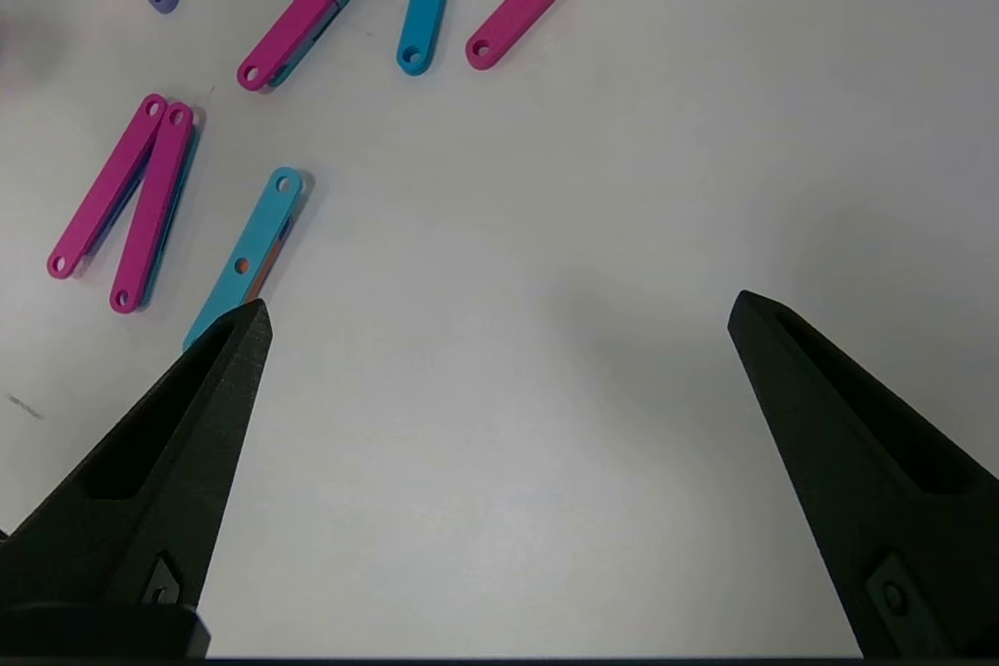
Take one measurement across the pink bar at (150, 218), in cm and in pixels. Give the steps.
Physical size ≈ 12.9 cm
Edges: (123, 313), (183, 104)
Size in the image = √((183 - 123)² + (313 - 104)²) = 217 px
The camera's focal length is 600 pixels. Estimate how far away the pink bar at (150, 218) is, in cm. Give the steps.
Depth = focal length · physical size / size in the image = 600 · 12.9 / 217 = 35.7 cm
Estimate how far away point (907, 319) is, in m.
0.244
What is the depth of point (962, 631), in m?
0.067
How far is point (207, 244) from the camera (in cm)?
35.1
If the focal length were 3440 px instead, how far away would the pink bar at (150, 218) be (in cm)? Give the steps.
Depth = focal length · physical size / size in the image = 3440 · 12.9 / 217 = 204.5 cm
